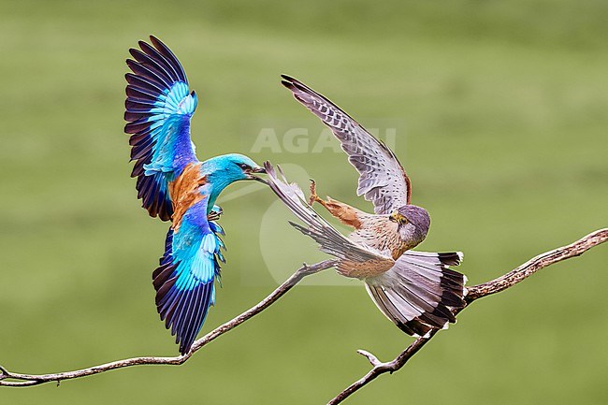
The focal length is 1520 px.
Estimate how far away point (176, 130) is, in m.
2.037
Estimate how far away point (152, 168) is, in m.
2.027
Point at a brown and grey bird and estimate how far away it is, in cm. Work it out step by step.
Position in the image: (378, 232)
Endpoints: (284, 77), (440, 327)
Size in the image = √((440 - 284)² + (327 - 77)²) = 295 px
Physical size ≈ 38.7 cm
Depth = focal length × physical size / size in the image = 1520 × 38.7 / 295 = 199.4 cm
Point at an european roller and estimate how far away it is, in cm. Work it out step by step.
Position in the image: (178, 187)
Endpoints: (155, 38), (189, 347)
Size in the image = √((189 - 155)² + (347 - 38)²) = 311 px
Physical size ≈ 41.3 cm
Depth = focal length × physical size / size in the image = 1520 × 41.3 / 311 = 201.9 cm
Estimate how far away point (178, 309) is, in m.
1.926
